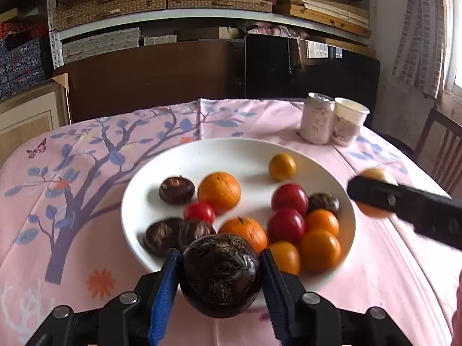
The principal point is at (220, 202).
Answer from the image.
Express the location of the tangerine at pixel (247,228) relative to the camera as a 3D vector in meters, with the axes being x right, y down, z forward.
Answer: [0.024, 0.025, 0.190]
